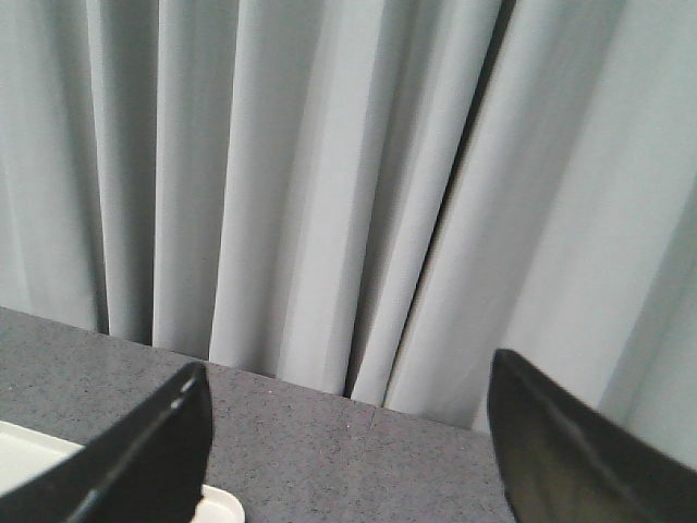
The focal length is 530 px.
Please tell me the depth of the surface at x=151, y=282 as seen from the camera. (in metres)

The camera is 0.741 metres from the surface at x=151, y=282.

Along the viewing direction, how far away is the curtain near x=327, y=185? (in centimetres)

It's roughly 60.0 centimetres from the lens.

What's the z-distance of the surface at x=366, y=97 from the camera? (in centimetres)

The depth is 54.1 centimetres.

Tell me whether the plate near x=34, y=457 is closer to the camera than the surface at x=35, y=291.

yes

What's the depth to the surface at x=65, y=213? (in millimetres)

I'd say 683 millimetres.

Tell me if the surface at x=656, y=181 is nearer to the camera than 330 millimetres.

no

